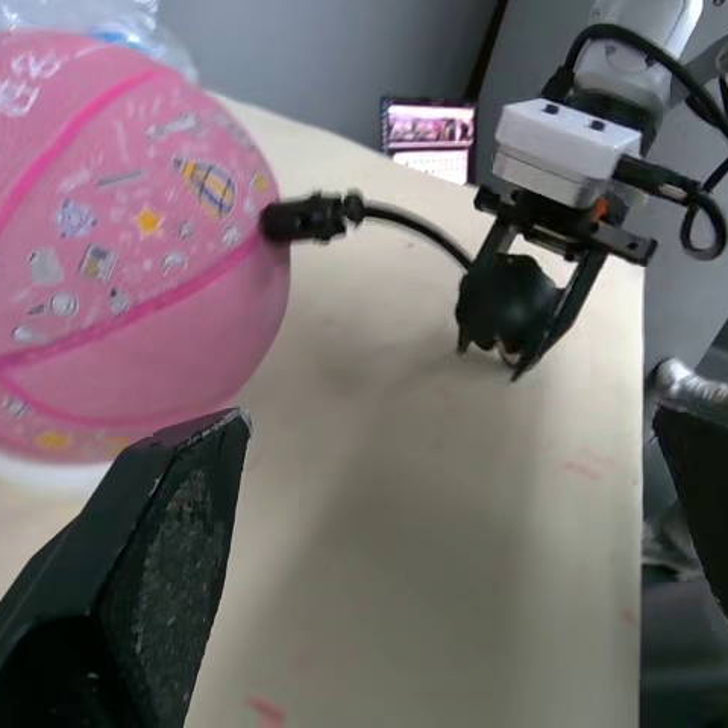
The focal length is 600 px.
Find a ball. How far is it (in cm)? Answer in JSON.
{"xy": [100, 284], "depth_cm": 18.8}
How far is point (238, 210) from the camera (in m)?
0.219
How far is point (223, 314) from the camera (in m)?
0.225
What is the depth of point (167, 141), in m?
0.200
